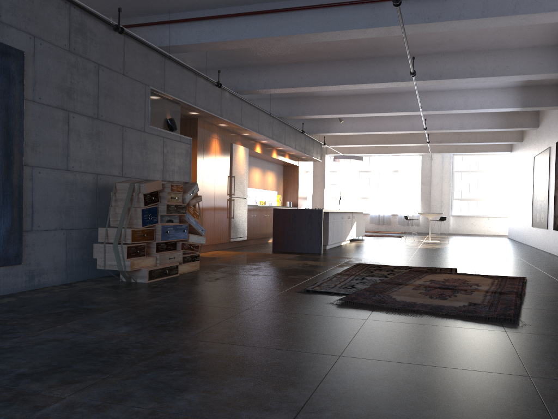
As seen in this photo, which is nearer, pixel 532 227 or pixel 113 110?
pixel 113 110

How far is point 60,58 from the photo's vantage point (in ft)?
18.1

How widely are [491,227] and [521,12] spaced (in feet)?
58.0

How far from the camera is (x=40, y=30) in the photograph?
5.24 meters

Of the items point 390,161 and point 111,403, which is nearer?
point 111,403

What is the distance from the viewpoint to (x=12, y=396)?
2.30m

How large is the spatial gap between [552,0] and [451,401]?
5709 mm

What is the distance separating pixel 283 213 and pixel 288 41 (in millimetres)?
4295

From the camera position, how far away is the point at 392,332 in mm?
3696

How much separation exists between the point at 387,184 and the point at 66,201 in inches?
760

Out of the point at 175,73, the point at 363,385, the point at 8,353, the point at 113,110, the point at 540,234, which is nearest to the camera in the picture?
the point at 363,385

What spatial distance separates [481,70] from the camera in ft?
29.5

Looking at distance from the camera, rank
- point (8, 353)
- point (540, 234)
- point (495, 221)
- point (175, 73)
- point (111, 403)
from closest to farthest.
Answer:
point (111, 403) → point (8, 353) → point (175, 73) → point (540, 234) → point (495, 221)

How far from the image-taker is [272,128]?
40.4ft

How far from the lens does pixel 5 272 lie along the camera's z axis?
4.90m

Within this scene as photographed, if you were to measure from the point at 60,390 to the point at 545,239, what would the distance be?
12.8 metres

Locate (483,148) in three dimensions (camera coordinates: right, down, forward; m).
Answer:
(7.54, -2.95, 19.78)

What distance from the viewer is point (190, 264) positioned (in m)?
6.97

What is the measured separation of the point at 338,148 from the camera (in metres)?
21.5

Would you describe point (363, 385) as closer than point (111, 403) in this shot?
No

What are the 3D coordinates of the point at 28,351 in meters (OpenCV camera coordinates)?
(-1.70, 0.82, 3.03)

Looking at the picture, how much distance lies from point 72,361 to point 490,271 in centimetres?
668

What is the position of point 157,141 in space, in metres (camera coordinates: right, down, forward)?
(-2.19, -1.21, 7.42)
